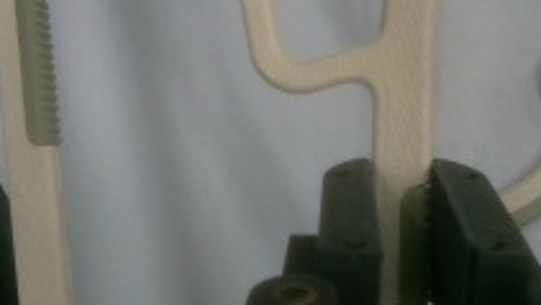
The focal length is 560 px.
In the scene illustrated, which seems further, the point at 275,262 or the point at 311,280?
the point at 275,262

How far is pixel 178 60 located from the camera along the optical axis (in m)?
0.17

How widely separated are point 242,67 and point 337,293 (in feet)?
0.38

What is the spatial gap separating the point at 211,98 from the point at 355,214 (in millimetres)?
100

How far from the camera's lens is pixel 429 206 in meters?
0.09

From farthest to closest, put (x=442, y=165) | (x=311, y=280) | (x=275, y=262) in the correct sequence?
1. (x=275, y=262)
2. (x=442, y=165)
3. (x=311, y=280)

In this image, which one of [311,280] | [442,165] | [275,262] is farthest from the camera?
[275,262]

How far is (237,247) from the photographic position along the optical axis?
168 mm

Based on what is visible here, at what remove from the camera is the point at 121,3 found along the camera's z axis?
17.6 centimetres

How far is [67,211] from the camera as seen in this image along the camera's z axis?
170 mm

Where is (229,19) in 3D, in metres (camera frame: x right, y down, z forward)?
(-0.012, -0.041, 0.175)

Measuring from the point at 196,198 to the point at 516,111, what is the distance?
10.4 centimetres

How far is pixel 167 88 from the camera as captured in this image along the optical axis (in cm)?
17.3

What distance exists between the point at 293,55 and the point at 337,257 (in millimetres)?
111

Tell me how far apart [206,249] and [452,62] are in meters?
0.10

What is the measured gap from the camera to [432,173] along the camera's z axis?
3.54 inches

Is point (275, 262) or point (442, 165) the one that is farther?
point (275, 262)

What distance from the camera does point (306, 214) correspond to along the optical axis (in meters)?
0.17

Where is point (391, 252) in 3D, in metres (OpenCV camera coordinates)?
(0.020, 0.016, 0.089)

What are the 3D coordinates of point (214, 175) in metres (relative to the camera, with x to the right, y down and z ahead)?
(-0.016, 0.007, 0.170)

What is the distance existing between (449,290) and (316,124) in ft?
0.32

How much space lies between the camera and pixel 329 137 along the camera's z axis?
0.560ft

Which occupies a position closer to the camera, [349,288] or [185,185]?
[349,288]
